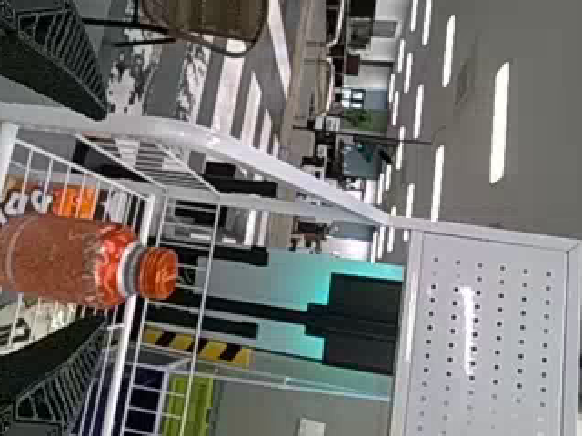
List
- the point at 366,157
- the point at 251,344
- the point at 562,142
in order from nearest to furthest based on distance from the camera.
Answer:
1. the point at 251,344
2. the point at 562,142
3. the point at 366,157

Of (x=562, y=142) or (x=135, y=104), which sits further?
(x=562, y=142)

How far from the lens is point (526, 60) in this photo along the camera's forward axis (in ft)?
12.83

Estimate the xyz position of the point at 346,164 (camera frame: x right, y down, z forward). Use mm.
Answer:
(1233, -1212, 9001)

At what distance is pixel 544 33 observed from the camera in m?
3.68

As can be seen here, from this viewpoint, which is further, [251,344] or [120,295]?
[251,344]

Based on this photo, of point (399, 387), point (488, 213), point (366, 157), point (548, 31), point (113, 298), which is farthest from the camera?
point (366, 157)

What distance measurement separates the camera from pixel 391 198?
8861 mm

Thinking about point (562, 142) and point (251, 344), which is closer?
point (251, 344)

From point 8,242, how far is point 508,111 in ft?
15.29

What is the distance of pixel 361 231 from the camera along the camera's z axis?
9.78 metres

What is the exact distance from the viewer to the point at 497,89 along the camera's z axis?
4332 millimetres

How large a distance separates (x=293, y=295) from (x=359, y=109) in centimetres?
955.0

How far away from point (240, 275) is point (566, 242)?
1685 mm

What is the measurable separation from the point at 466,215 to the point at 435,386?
4.73 metres

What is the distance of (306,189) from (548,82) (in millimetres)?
3908

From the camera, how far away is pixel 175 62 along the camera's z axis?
2.52 meters

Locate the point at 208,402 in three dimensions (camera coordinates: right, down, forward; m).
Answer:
(-0.385, 0.857, 1.800)

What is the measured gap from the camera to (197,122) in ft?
9.88

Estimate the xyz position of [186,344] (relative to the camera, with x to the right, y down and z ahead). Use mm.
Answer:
(-571, 688, 2108)

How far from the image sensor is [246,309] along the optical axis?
4.405 ft

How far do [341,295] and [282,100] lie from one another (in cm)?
551.3

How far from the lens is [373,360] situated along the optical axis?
137.8 centimetres
